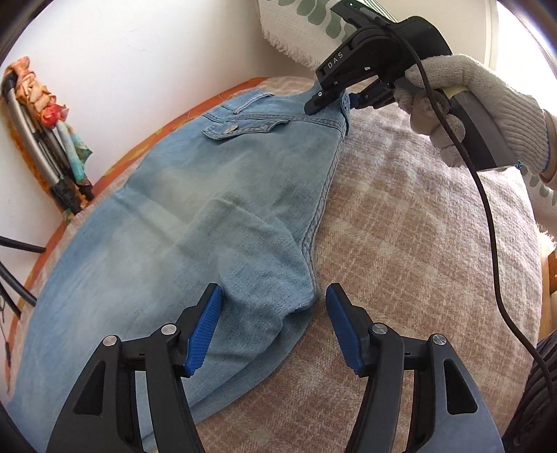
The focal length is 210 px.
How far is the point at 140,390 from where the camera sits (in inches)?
3.73

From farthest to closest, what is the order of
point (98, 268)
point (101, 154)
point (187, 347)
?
1. point (101, 154)
2. point (98, 268)
3. point (187, 347)

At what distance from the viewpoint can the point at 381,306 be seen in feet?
0.404

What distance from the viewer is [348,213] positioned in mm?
170

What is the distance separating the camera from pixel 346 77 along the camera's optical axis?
147 millimetres

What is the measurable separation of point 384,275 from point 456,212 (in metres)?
0.110

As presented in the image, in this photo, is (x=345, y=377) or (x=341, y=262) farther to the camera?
(x=341, y=262)

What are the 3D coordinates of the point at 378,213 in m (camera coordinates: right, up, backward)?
(0.086, 0.017, -0.166)

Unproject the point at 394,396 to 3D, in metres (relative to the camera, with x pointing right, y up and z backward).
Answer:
(0.035, -0.047, -0.042)

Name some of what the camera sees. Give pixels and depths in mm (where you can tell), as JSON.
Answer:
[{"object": "colourful scarf", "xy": [52, 114]}, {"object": "beige checked bedspread", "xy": [417, 244], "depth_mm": 143}]

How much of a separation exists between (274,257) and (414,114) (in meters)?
0.141

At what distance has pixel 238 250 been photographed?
141 mm

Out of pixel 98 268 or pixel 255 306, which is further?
pixel 98 268

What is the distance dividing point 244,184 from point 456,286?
189mm

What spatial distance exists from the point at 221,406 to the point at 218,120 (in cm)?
30.5

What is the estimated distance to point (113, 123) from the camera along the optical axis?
30.9cm

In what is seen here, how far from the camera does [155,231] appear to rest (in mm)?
178

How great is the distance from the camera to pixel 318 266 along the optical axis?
0.147 meters
